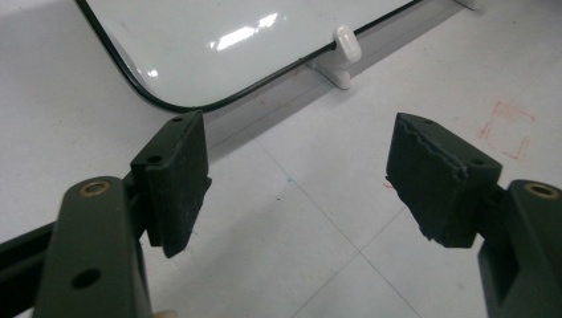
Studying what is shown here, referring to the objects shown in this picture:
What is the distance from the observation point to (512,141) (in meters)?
0.18

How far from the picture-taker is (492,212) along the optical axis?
0.07 meters

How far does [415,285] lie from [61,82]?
233mm

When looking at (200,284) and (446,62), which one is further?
(446,62)

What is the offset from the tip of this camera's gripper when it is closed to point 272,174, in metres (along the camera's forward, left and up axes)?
(0.049, 0.009, -0.013)

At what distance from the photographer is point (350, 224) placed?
14.4 cm

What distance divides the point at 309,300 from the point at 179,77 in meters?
0.12

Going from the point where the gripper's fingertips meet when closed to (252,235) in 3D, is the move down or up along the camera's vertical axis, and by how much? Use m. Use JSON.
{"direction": "down", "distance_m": 0.041}

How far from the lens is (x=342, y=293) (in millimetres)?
126

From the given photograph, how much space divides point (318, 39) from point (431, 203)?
0.12 metres

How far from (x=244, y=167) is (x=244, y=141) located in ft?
0.06

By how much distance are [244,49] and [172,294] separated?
11.8 cm

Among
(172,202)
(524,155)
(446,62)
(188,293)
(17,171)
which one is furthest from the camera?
(446,62)

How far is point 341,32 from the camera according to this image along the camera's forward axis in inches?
6.61

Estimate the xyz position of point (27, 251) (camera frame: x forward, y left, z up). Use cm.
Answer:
(6.5, 5.8, -2.1)

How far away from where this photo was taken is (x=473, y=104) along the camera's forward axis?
0.20m

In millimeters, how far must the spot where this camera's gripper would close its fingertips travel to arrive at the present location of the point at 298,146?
60

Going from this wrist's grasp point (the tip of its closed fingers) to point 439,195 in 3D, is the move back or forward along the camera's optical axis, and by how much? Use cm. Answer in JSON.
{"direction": "back", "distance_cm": 2.7}

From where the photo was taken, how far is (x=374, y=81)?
200 millimetres

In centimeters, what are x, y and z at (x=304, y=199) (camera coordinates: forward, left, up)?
(14.9, -1.2, -2.1)

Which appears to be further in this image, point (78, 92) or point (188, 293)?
point (78, 92)

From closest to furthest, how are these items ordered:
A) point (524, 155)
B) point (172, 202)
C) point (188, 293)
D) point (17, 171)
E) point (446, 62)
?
point (172, 202) → point (188, 293) → point (17, 171) → point (524, 155) → point (446, 62)

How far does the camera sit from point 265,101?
18.4 centimetres

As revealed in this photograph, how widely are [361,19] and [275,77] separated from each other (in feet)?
0.24

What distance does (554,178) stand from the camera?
0.17 m

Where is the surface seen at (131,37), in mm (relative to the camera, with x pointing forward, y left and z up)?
(122, 64, 52)

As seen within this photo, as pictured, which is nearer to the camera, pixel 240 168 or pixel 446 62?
pixel 240 168
